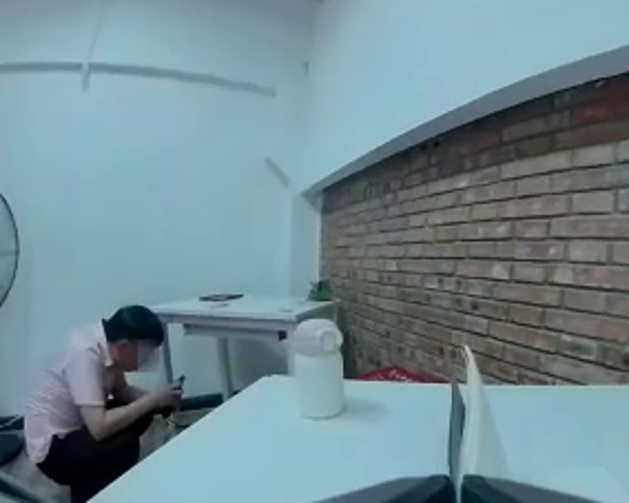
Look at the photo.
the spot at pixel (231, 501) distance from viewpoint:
0.28 metres.
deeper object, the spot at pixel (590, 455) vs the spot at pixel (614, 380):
The spot at pixel (614, 380).
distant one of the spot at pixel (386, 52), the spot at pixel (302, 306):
The spot at pixel (302, 306).
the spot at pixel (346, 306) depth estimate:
1.89 metres.
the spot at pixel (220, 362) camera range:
2.10 metres.
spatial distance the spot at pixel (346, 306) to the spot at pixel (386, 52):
1.27 metres.
